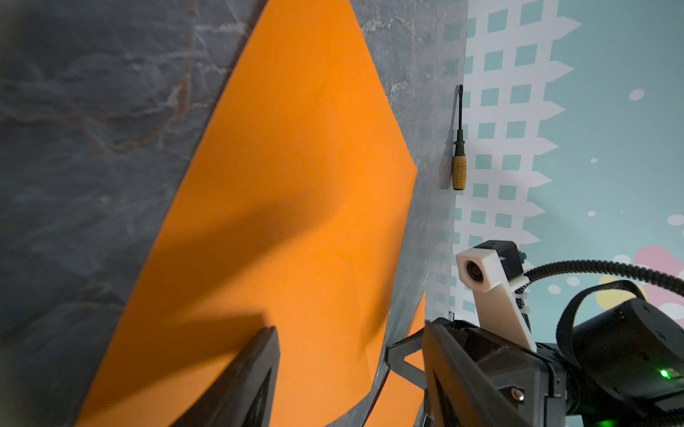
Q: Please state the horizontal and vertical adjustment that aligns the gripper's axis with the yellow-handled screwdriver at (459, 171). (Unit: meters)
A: 0.196 meters to the right / 0.045 meters down
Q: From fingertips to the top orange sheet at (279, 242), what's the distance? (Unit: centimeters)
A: About 4.6 centimeters
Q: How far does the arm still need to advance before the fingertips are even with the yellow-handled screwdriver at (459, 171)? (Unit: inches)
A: About 12.9 inches
